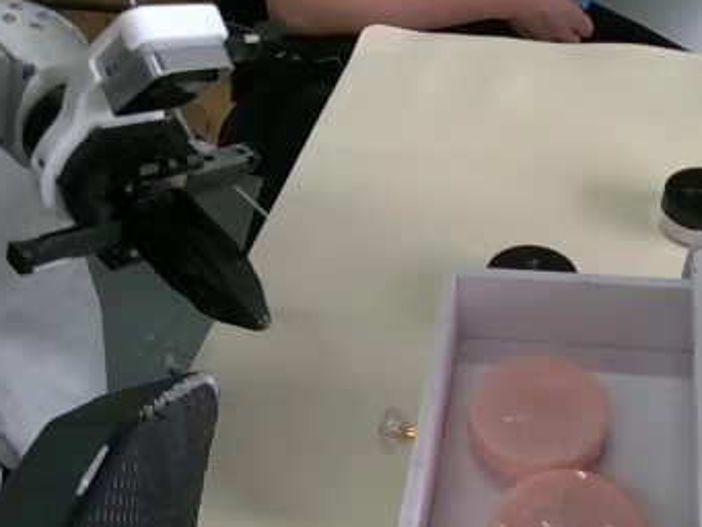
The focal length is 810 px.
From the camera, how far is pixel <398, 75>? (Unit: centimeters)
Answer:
67.0
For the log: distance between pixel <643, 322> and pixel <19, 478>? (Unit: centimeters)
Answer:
29.9
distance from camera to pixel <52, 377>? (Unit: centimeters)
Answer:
101.0
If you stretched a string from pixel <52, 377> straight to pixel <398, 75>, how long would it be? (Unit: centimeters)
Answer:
60.3
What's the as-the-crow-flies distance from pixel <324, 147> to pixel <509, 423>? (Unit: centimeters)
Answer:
34.1
